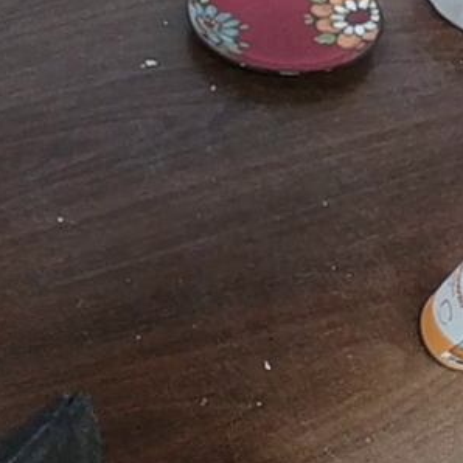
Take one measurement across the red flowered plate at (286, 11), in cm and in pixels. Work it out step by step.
Physical size ≈ 15.7 cm
Opposite edges: (188, 14), (381, 14)
Size in pixels = 381 − 188 = 193 px
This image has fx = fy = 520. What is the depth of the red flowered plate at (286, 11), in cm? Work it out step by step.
Distance from the camera = focal length × physical size / size in pixels = 520 × 15.7 / 193 = 42.3 cm
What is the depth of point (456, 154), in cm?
36.8
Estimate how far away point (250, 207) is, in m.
0.32
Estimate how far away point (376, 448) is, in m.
0.25
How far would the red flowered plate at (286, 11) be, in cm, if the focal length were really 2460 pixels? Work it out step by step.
Distance from the camera = focal length × physical size / size in pixels = 2460 × 15.7 / 193 = 200.1 cm
